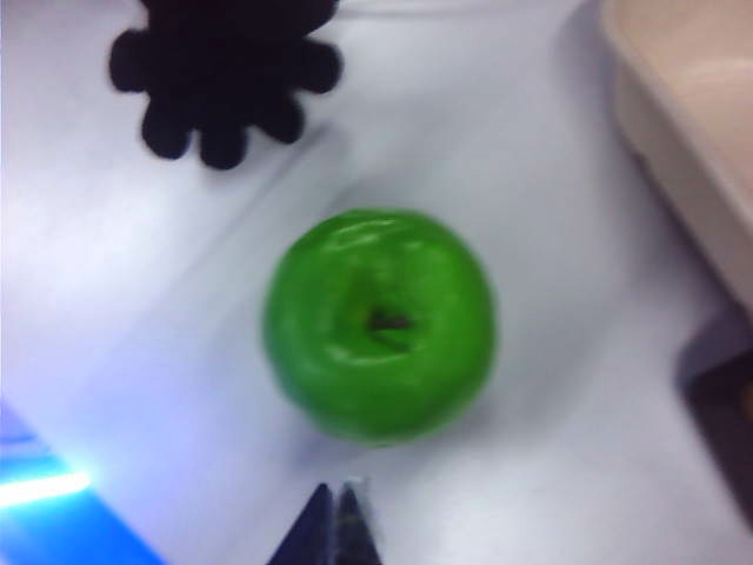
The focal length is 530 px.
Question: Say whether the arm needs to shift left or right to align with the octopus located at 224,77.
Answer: The answer is left.

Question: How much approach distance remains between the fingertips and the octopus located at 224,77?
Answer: About 161 millimetres.

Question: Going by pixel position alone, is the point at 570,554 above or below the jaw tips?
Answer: The point at 570,554 appears below the jaw tips in the picture.

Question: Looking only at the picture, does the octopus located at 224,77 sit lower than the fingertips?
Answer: No.

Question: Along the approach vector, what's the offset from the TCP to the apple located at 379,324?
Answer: Around 72 millimetres to go.

